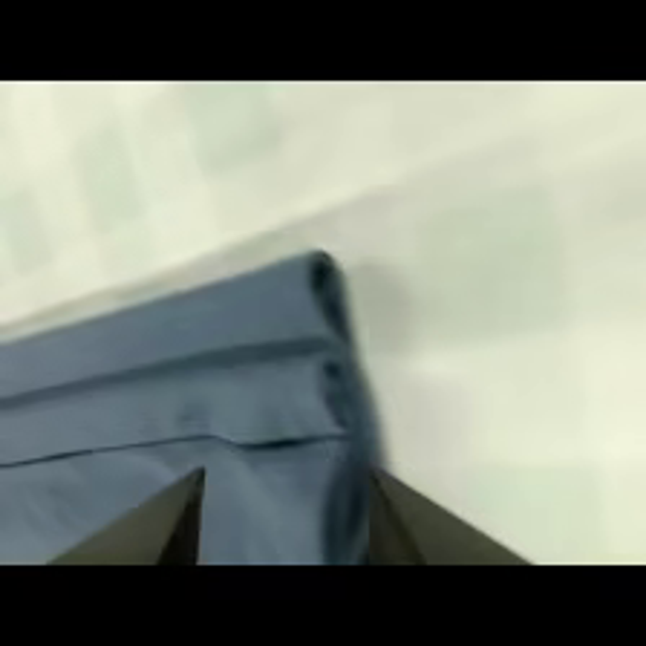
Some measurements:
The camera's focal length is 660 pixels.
Q: how far is the point at 359,333 from the point at 211,229 in real life
(Unit: cm)
A: ~7.7 centimetres
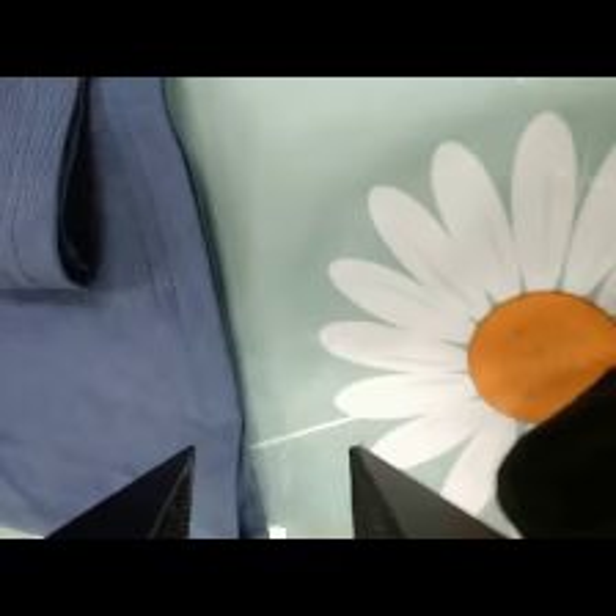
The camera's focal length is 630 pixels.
Q: how far is the point at 325,215 from the point at 367,336 in real life
(Unit: cm)
A: ~3.9 centimetres
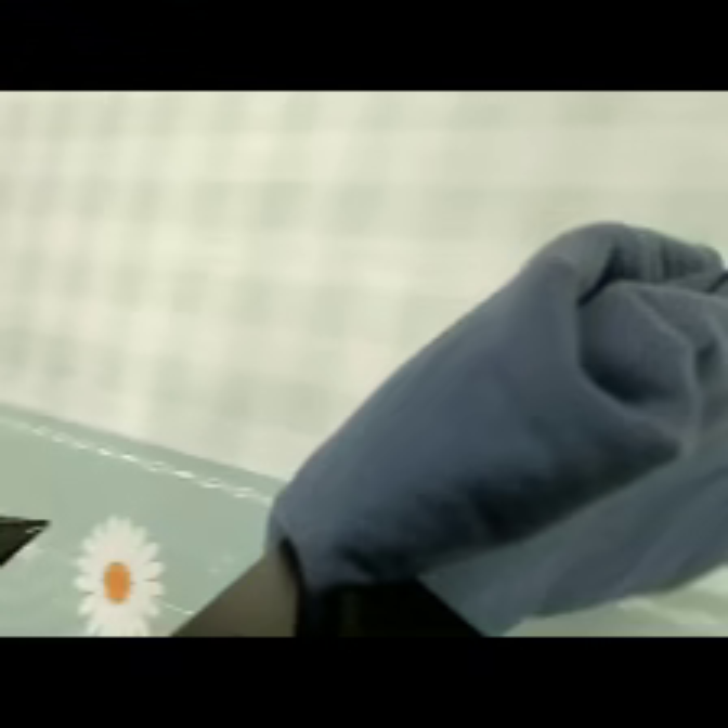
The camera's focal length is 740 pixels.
Q: how far is the point at 222,469 from the point at 684,219 in real life
(Unit: cm)
A: ~39.8 centimetres
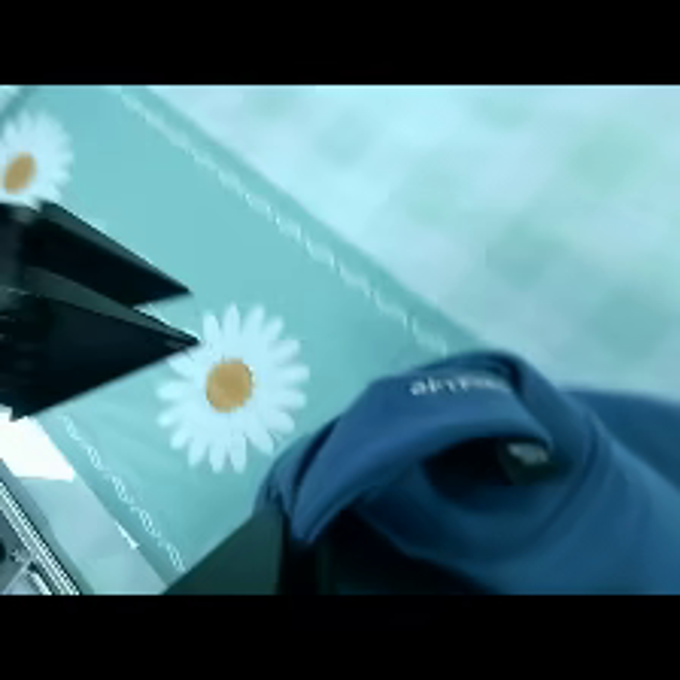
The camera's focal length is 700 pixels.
Q: how far is the point at 262,262 from the point at 326,168 in real life
(Unit: cm)
A: ~8.8 centimetres
